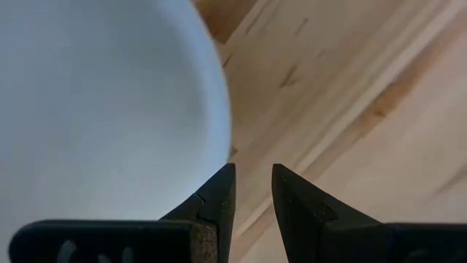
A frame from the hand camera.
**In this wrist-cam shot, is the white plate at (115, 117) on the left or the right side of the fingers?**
Left.

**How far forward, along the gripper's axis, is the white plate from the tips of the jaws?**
2 centimeters.

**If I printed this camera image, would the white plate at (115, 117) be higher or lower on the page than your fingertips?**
Higher.

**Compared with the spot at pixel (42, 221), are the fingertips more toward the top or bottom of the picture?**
Top.

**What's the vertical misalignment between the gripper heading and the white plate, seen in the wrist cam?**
Up 2 centimeters.

